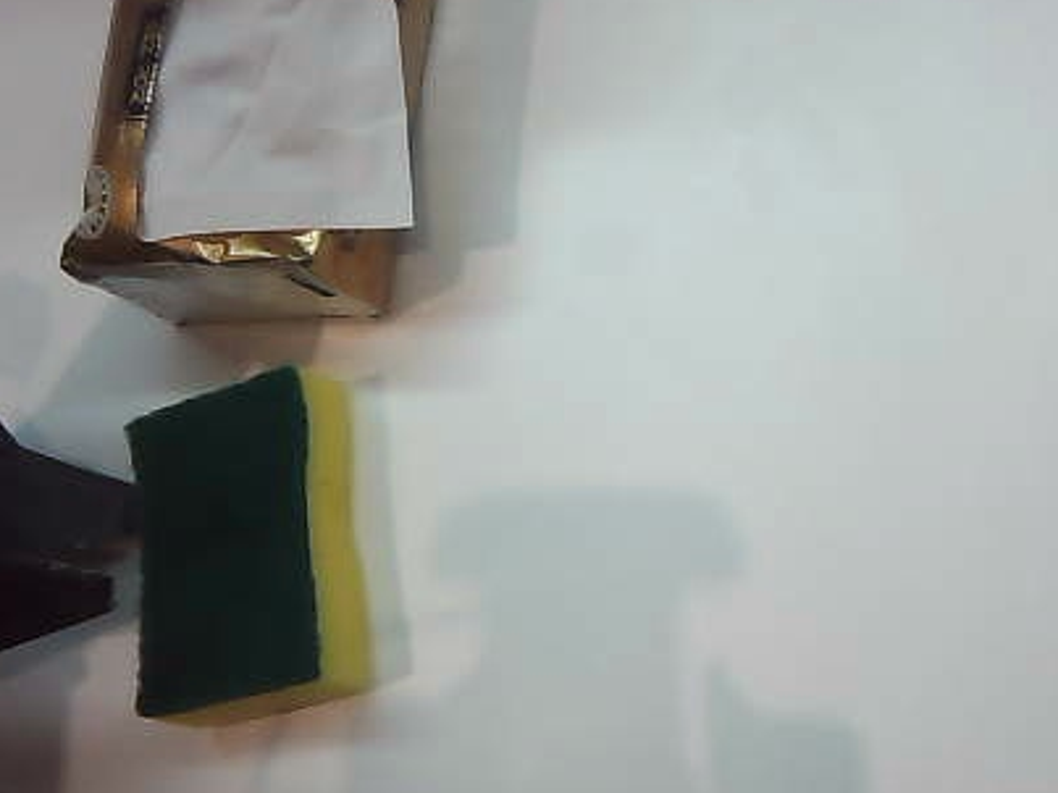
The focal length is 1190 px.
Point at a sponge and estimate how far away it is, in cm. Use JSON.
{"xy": [255, 607], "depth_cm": 37.1}
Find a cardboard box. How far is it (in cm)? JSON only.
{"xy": [324, 269], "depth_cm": 37.3}
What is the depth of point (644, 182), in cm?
37.6
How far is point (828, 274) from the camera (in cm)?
34.5
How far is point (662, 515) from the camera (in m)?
0.352
